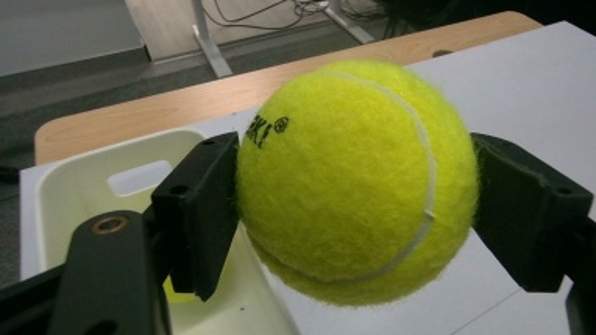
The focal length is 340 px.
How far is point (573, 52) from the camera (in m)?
0.527
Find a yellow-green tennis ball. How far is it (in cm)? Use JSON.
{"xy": [356, 173], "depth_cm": 6.2}
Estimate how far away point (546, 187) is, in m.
0.074
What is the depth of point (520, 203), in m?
0.081
